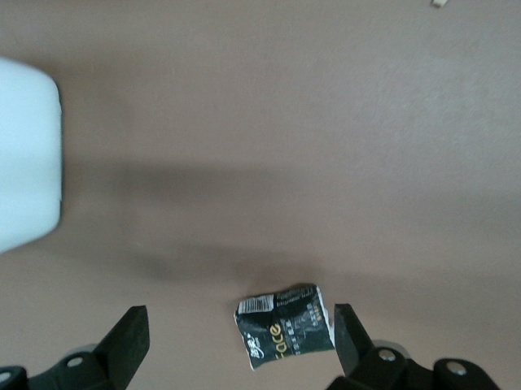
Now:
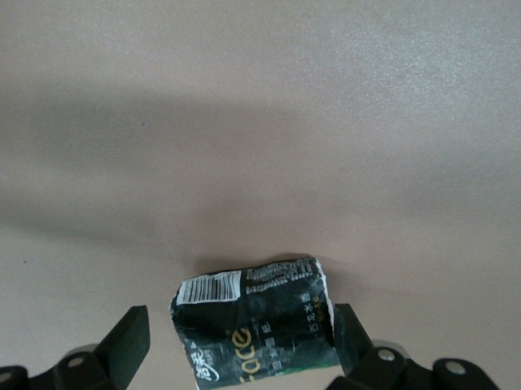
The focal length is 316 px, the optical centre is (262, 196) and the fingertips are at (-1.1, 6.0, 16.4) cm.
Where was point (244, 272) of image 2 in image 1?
[275, 294]
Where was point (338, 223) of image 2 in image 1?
[328, 265]
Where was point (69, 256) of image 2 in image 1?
[174, 289]
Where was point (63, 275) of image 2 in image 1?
[170, 301]
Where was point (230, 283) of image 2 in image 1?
[267, 301]
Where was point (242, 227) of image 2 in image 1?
[273, 269]
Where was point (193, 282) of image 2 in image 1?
[246, 301]
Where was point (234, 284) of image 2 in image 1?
[269, 302]
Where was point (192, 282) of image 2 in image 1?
[245, 301]
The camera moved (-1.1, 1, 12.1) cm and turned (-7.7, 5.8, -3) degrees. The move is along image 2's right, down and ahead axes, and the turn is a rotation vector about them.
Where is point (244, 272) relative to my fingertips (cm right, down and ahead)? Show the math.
Same point in image 1: (275, 294)
Lens distortion: small, but there's too little parallax to triangulate reliably
Depth by eye: about 15.6 cm
Right of the camera = (x - centre x) * depth / focal length = (244 - 262) * 15.6 / 316 = -0.9 cm
Down from the camera = (y - centre y) * depth / focal length = (272 - 196) * 15.6 / 316 = 3.8 cm
From the fingertips = (right, down, depth) - fingertips = (-0.9, 3.8, 15.6) - (-1.1, 6.0, 16.4) = (0.2, -2.2, -0.8) cm
Is that point where the fingertips would close? no
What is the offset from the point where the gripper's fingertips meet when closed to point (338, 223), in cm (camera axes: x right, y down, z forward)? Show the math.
Same point in image 1: (328, 265)
Lens distortion: small
Corrected for the turn = (328, 265) rotated by (7.7, -5.8, 3) degrees = (292, 223)
Parallax in x = 292 - 338 = -46 px
Pixels from centre = 292 - 262 = 30 px
Depth = (focal length * move right - pixels from centre * move ahead) / parallax = (316 * (-1.1) - 30 * 12.1) / (-46) = (-347.6 - 363) / (-46) = -710.6 / (-46) = 15.4 cm
Right of the camera = (x - centre x) * depth / focal length = (338 - 262) * 15.4 / 316 = 3.7 cm
Down from the camera = (y - centre y) * depth / focal length = (223 - 196) * 15.4 / 316 = 1.3 cm
From the fingertips = (right, down, depth) - fingertips = (3.7, 1.3, 15.4) - (-1.1, 6.0, 16.4) = (4.8, -4.7, -1.0) cm
Is that point where the fingertips would close? no
